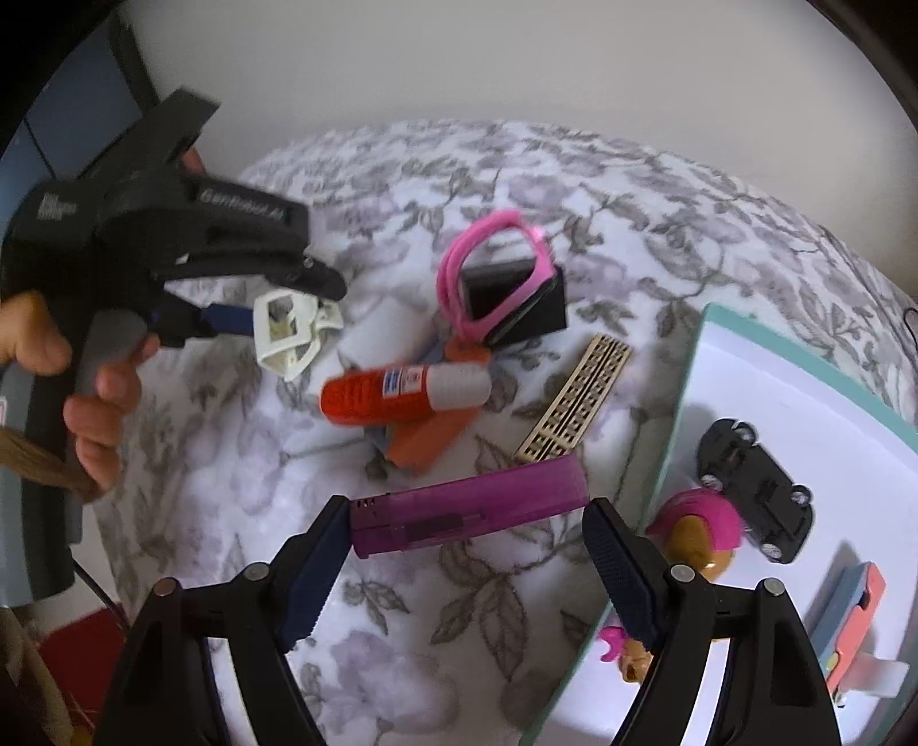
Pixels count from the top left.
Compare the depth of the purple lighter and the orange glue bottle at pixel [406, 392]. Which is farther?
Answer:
The orange glue bottle.
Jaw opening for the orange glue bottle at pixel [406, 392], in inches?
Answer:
0.9 in.
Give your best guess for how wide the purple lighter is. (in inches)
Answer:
0.8 in.
